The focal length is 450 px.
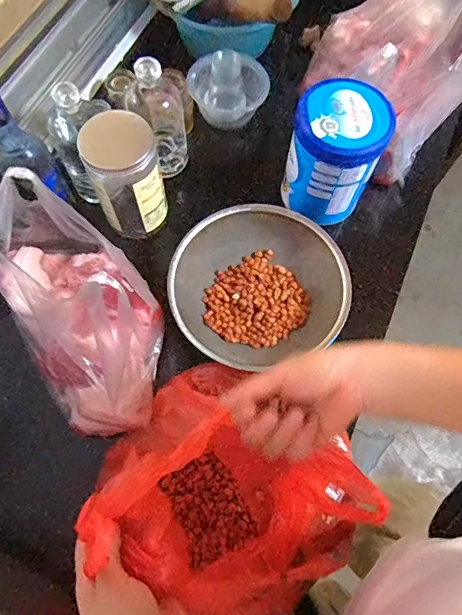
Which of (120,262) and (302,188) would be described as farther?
(302,188)

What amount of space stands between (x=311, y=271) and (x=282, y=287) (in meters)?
0.048

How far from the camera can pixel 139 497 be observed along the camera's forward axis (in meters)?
0.370

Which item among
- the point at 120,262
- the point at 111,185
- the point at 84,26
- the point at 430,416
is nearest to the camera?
the point at 430,416

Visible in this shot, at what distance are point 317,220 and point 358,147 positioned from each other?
0.152m

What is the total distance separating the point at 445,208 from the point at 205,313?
1.312 metres

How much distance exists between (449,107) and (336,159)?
18.7cm

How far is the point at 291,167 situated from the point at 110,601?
0.566m

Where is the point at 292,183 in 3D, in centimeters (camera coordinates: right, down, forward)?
(9.3, -18.8, 67.4)

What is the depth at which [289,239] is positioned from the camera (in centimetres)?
66.1

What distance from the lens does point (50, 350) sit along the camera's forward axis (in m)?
0.545

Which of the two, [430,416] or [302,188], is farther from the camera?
[302,188]

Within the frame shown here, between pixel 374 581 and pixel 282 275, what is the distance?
1.313 feet

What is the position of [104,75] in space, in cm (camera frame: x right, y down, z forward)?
(-21.0, -38.4, 73.8)

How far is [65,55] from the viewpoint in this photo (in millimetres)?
697

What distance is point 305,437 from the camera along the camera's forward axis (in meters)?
0.378

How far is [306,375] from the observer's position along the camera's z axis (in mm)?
370

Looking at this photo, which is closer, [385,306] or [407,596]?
[407,596]

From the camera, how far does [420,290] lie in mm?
1538

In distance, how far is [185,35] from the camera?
760 mm

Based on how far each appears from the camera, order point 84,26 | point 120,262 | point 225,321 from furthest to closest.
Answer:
1. point 84,26
2. point 225,321
3. point 120,262

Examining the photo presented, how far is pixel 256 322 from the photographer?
64.0 centimetres

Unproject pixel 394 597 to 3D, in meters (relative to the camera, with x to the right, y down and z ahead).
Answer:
(0.152, 0.269, 0.412)
